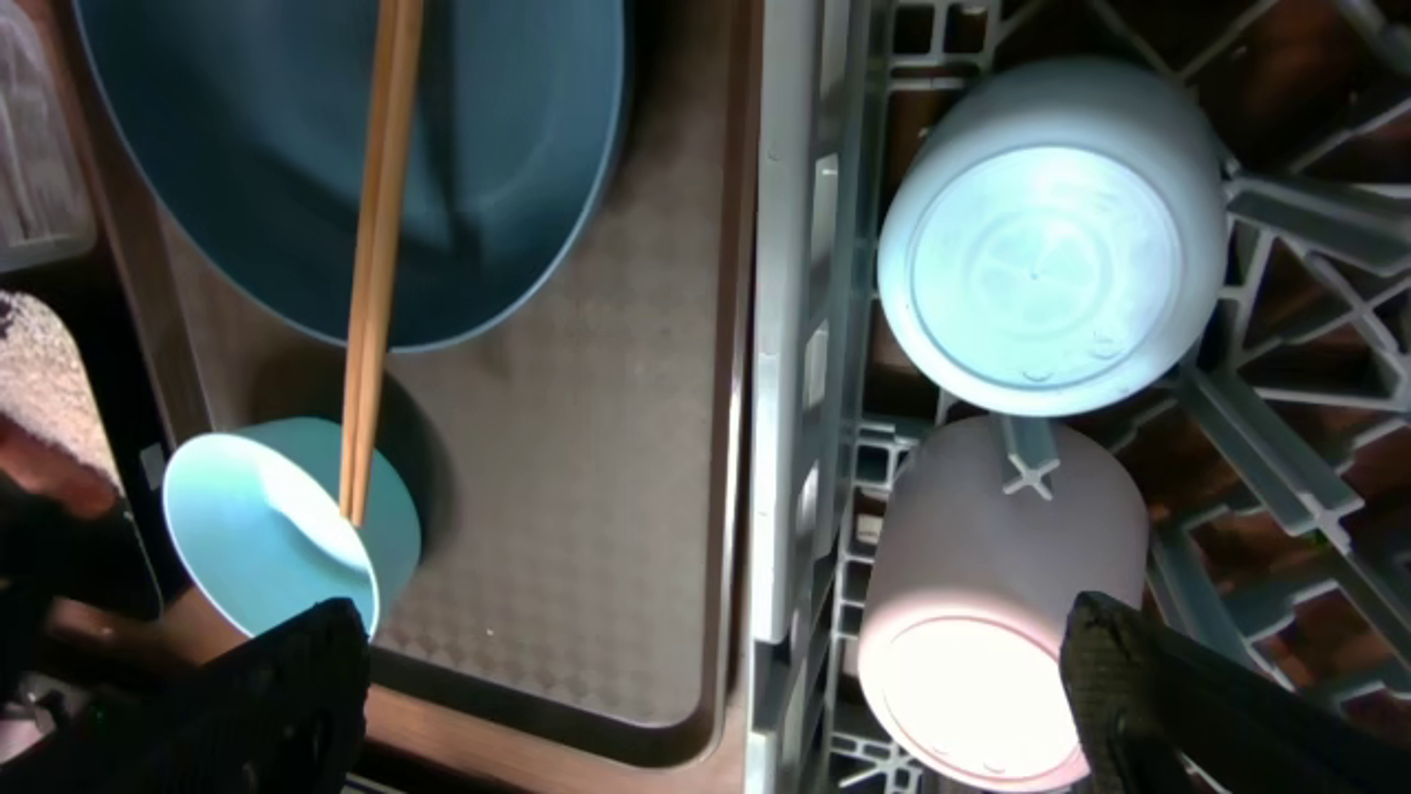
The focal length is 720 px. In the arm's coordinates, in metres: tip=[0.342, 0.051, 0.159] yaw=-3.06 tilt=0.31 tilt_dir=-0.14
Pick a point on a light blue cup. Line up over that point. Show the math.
Light blue cup: pixel (1054, 232)
Where the gripper would land: (797, 439)
Gap right in the picture ≈ 0.043 m
Gap up in the picture ≈ 0.050 m
Picture right, in the arm's axes = (cos(yaw), sin(yaw)) = (cos(-3.06), sin(-3.06)) = (-0.997, -0.082)
Picture up, in the arm's axes = (-sin(yaw), cos(yaw)) = (0.082, -0.997)
Move = gap right × picture right + gap up × picture up = 0.043 × (-0.997, -0.082) + 0.050 × (0.082, -0.997) = (-0.039, -0.053) m
Target = tip + move = (0.342, 0.051) + (-0.039, -0.053) = (0.303, -0.002) m
Length of the move = √((-0.039)² + (-0.053)²) = 0.066 m
Lined up before moving (within 0.02 m)? 0.066 ≥ 0.02, so no
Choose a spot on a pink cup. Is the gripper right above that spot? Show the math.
Pink cup: pixel (1004, 596)
Where the gripper would land: (797, 439)
Gap right in the picture ≈ 0.048 m
Gap up in the picture ≈ -0.030 m
Picture right, in the arm's axes = (cos(yaw), sin(yaw)) = (cos(-3.06), sin(-3.06)) = (-0.997, -0.082)
Picture up, in the arm's axes = (-sin(yaw), cos(yaw)) = (0.082, -0.997)
Move = gap right × picture right + gap up × picture up = 0.048 × (-0.997, -0.082) + (-0.030) × (0.082, -0.997) = (-0.050, 0.026) m
Target = tip + move = (0.342, 0.051) + (-0.050, 0.026) = (0.292, 0.077) m
Length of the move = √((-0.050)² + 0.026²) = 0.056 m
Lined up (within 0.02 m)? 0.056 ≥ 0.02, so no
